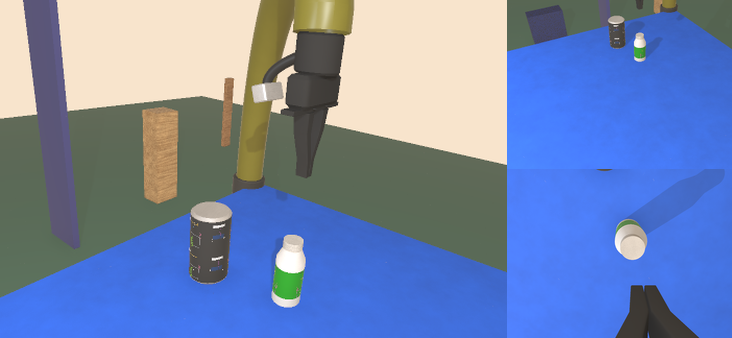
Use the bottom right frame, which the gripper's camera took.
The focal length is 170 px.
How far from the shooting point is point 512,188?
285mm

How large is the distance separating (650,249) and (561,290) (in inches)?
7.67

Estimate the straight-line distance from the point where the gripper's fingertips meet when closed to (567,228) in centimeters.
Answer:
23.8

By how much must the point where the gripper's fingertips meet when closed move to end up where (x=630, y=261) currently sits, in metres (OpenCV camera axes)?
(0.007, -0.012, 0.219)

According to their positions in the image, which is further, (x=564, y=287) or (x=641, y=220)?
(x=564, y=287)

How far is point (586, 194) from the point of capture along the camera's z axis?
28.7 cm

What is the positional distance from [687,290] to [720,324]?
0.118 meters

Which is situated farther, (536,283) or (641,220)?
(536,283)

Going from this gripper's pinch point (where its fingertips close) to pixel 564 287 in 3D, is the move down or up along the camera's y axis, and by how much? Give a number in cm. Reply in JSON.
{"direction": "down", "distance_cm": 4.1}

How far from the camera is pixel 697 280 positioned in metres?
0.336

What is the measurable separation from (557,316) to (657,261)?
0.240 m

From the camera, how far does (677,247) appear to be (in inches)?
12.42

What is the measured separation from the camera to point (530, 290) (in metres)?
0.345

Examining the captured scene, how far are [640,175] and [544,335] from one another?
1.266 feet

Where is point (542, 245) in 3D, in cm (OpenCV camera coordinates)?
(-14.3, -1.5, 31.5)

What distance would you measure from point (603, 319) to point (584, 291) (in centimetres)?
7.8

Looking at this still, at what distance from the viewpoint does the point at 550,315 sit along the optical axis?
1.193 ft

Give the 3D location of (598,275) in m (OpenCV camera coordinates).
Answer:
(-0.041, 0.043, 0.334)

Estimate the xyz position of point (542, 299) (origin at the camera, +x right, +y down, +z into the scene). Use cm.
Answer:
(-16.0, 9.4, 35.1)

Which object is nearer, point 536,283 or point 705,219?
point 705,219

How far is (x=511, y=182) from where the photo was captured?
0.282m

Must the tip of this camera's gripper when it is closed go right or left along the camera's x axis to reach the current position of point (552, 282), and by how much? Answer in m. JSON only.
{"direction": "left", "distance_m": 0.149}

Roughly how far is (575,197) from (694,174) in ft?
0.657

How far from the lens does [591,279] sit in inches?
13.26

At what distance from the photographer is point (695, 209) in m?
0.294
